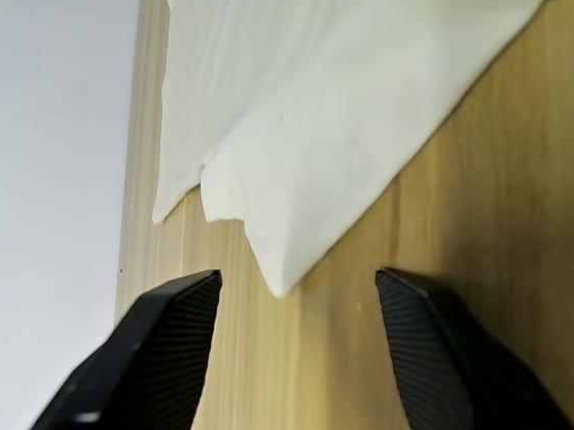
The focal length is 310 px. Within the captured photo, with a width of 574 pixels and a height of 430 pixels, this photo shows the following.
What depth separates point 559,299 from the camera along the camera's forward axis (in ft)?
0.233

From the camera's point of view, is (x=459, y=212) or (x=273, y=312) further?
(x=273, y=312)

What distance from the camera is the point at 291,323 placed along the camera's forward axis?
0.143m

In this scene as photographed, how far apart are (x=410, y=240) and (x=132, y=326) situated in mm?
80

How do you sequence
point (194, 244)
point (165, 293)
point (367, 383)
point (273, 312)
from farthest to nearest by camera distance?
point (194, 244) → point (273, 312) → point (367, 383) → point (165, 293)

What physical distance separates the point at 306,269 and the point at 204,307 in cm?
5.9

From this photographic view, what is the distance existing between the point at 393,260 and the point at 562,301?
0.042 meters

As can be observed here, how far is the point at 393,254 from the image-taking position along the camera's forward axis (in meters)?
0.101

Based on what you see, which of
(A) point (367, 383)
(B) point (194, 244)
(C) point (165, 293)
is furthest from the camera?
(B) point (194, 244)

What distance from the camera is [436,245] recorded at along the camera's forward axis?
0.297 ft

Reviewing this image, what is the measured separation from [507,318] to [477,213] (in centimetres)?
2.8

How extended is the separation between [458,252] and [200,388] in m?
0.079

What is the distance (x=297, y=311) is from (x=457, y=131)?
9.5cm

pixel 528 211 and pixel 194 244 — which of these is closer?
pixel 528 211

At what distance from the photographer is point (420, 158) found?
0.320ft

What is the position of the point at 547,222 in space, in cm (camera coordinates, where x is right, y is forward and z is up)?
(6.2, 7.4, -0.2)

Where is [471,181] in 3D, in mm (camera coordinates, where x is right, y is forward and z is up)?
(50, 86, 9)

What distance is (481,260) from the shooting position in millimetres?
82

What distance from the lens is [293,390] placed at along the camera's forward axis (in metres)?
0.137

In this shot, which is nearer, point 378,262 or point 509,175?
point 509,175

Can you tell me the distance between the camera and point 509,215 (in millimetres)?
79

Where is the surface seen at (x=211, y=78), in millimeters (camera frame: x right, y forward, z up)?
(-60, 257, 107)

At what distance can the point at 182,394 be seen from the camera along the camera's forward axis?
0.069 meters
